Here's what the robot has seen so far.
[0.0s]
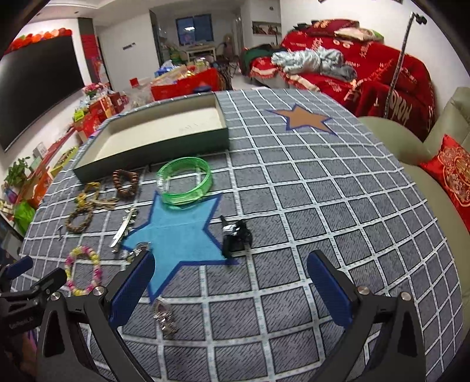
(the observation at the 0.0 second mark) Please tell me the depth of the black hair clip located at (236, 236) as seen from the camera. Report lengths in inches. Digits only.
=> 6.3
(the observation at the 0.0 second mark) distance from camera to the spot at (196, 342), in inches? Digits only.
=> 4.3
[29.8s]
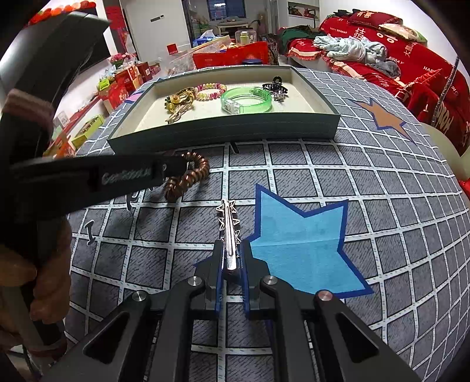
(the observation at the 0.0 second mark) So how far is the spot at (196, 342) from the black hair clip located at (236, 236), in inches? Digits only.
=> 3.9
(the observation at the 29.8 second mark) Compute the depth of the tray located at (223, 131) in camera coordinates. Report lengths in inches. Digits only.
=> 7.4
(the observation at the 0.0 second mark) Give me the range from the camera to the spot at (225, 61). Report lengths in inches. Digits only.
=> 32.6
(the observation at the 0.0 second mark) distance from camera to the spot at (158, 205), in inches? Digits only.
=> 8.1
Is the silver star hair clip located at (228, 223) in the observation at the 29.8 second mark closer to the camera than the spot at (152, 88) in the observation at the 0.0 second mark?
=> Yes
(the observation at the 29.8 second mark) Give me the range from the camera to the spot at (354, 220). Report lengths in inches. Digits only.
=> 5.2
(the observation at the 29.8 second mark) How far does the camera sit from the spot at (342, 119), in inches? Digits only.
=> 8.5
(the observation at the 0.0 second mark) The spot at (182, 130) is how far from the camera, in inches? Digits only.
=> 12.5
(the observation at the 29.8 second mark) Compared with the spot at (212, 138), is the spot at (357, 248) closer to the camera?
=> Yes
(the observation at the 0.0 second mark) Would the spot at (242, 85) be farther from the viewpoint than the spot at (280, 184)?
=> Yes
